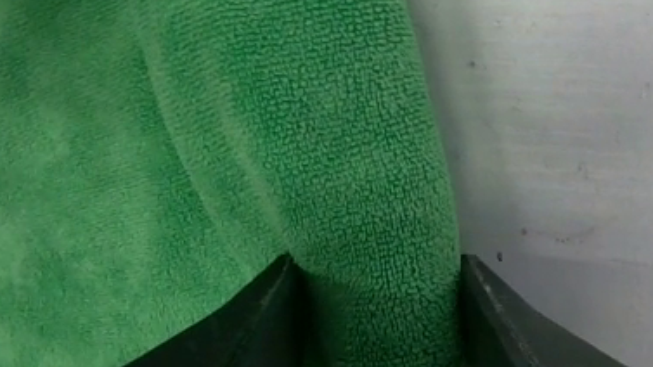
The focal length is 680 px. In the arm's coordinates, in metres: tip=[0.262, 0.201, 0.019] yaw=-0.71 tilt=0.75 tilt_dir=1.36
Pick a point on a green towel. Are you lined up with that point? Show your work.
Green towel: at (155, 92)
Spot straight below the gripper: (379, 271)
Gap right in the image ≈ -0.044 m
Gap up in the image ≈ 0.039 m
Image right, in the arm's axes = (cos(yaw), sin(yaw)) = (cos(-0.71), sin(-0.71)) = (0.758, -0.652)
Image up, in the arm's axes = (-sin(yaw), cos(yaw)) = (0.652, 0.758)
Move = gap right * image right + gap up * image up = -0.044 * (0.758, -0.652) + 0.039 * (0.652, 0.758) = (-0.008, 0.058) m
New position = tip + move = (0.262, 0.201) + (-0.008, 0.058) = (0.254, 0.259) m
Distance to move = sqrt((-0.008)^2 + 0.058^2) = 0.059 m
Lined up (within 0.02 m)? 0.059 >= 0.02, so no
